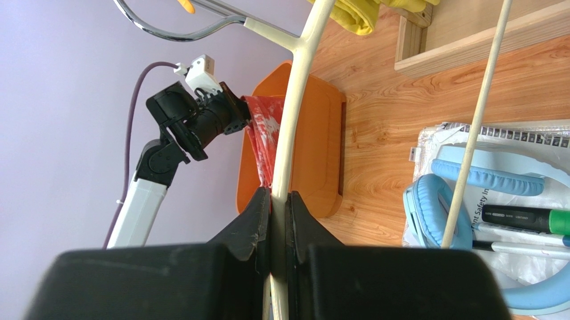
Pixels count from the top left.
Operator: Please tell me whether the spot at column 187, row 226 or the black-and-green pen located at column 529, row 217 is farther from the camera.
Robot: The spot at column 187, row 226
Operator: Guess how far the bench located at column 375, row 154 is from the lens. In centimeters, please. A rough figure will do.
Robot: 61 cm
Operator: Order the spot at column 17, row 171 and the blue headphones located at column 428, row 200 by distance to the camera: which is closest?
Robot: The blue headphones located at column 428, row 200
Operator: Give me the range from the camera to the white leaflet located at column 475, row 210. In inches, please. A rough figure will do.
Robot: 16 in
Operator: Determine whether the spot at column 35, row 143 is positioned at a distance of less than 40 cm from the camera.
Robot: No
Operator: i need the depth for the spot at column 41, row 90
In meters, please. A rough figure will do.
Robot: 0.71 m
